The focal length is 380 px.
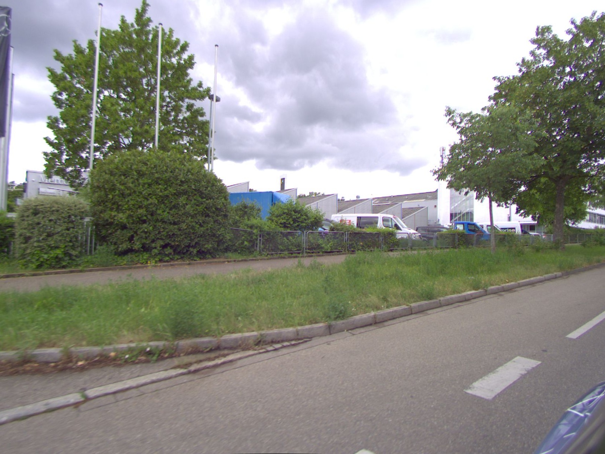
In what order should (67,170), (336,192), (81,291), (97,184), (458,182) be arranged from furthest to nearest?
(336,192) → (67,170) → (458,182) → (97,184) → (81,291)

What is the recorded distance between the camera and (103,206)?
9.98 metres

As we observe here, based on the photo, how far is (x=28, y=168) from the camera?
30.1m

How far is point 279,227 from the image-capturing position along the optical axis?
13.5 m

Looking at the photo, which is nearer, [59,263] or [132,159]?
[59,263]

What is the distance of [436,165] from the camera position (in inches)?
570

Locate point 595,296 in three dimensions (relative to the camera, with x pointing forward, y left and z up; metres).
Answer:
(8.64, -6.36, -1.44)

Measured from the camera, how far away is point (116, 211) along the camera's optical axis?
9.72m

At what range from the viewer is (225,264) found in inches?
429

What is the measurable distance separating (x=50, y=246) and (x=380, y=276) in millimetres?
7931

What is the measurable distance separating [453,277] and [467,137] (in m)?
7.88

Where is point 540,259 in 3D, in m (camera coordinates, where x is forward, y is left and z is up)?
(13.78, -8.30, -1.10)

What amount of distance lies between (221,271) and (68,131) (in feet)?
36.3

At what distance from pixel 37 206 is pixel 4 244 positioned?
1643 millimetres

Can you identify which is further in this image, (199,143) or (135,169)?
(199,143)

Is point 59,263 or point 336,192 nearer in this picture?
point 59,263

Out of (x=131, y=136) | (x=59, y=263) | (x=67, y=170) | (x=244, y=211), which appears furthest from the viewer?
(x=67, y=170)

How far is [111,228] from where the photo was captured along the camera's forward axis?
9.98 metres

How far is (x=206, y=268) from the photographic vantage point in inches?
390

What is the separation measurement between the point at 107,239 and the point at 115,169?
188cm

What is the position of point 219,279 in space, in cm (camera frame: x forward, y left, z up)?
(755, 170, -103)

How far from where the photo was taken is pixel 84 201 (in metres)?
10.3

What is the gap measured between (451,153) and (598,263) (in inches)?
282
